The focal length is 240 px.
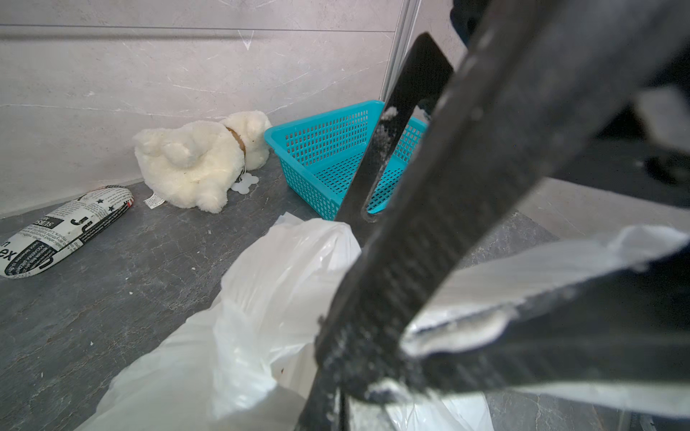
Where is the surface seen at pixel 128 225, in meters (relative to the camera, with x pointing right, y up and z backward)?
(-0.343, -0.029, -0.382)

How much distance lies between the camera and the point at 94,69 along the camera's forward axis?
0.36 meters

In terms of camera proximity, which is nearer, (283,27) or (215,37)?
(215,37)

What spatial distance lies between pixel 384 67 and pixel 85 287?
805 millimetres

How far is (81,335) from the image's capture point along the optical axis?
27.6 centimetres

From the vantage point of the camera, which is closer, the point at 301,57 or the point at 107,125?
the point at 107,125

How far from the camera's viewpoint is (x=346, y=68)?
2.145 feet

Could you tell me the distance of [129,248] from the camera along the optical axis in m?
0.36

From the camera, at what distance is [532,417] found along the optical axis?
0.29 m

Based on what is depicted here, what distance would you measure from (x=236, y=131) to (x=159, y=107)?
13.9 centimetres

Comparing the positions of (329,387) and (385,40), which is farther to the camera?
(385,40)

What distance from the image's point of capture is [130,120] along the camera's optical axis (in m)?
0.42

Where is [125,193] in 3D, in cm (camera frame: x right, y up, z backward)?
(-35.6, 1.9, -39.1)

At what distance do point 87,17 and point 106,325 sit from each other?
0.39 meters

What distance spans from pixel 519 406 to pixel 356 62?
28.55 inches

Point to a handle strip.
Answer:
(523, 275)

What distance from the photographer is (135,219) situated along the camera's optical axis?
1.288ft

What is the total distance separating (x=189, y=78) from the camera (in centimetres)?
44.6
